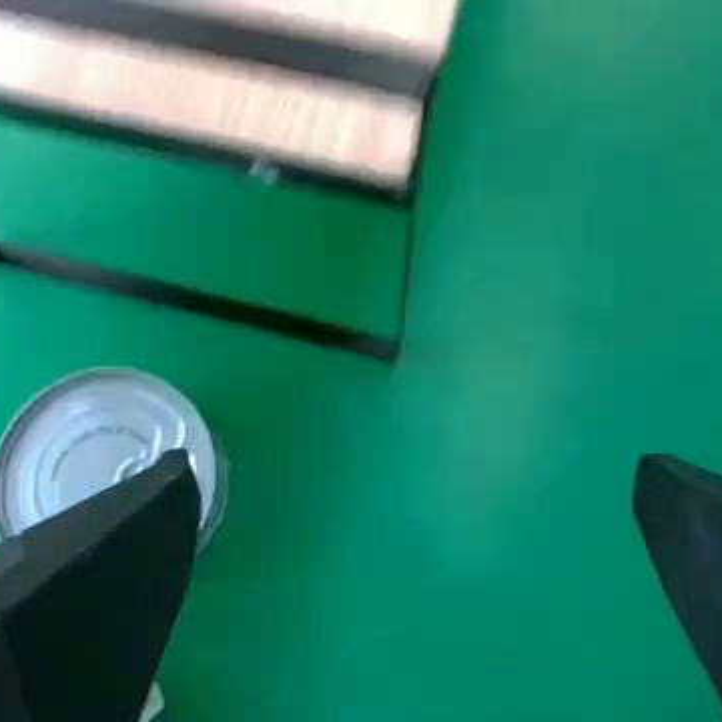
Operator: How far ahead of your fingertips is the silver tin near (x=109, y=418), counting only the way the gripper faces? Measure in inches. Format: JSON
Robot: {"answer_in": 5.3}
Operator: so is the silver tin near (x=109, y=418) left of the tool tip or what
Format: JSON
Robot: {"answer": true}
